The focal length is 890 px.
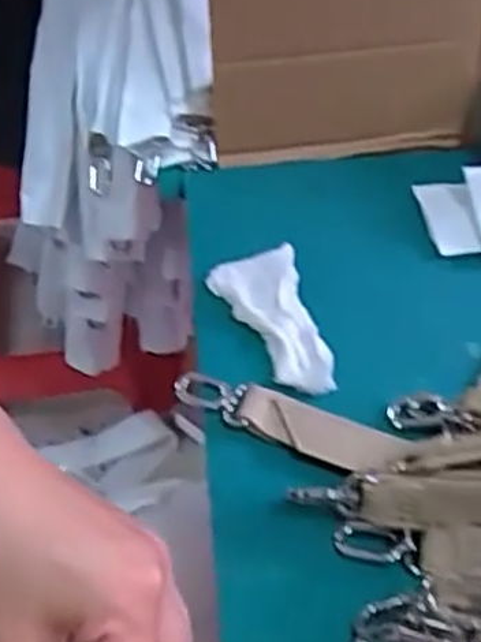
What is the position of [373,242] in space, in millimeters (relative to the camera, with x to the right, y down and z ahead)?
(81, -48, 546)

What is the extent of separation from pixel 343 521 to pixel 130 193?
0.350 m

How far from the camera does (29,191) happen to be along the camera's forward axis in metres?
0.768

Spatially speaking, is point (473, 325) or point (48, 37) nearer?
point (473, 325)

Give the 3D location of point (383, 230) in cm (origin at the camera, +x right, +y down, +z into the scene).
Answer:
(8.8, -5.6, 54.9)

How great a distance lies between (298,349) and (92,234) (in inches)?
12.79

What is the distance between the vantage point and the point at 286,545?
41.8cm

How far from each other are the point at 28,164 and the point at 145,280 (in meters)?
0.197

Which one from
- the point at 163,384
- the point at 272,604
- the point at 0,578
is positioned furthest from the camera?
the point at 163,384

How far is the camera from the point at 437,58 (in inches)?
21.49

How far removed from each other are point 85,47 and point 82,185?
0.124m

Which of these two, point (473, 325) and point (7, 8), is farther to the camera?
point (7, 8)

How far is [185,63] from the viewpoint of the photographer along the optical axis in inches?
24.25

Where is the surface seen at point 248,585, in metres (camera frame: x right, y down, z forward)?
(0.003, 0.117, 0.411)

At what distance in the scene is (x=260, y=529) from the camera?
1.388 ft

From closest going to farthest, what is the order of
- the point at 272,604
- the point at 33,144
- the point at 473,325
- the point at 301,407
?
the point at 272,604 < the point at 301,407 < the point at 473,325 < the point at 33,144

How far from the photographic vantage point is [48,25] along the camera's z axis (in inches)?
31.50

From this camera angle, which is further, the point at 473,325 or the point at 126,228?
the point at 126,228

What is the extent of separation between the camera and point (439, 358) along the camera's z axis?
530 millimetres

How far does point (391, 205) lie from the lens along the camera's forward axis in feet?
1.816

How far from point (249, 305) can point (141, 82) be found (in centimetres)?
22.4

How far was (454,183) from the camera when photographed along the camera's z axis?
558mm

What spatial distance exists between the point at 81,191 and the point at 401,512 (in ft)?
1.377
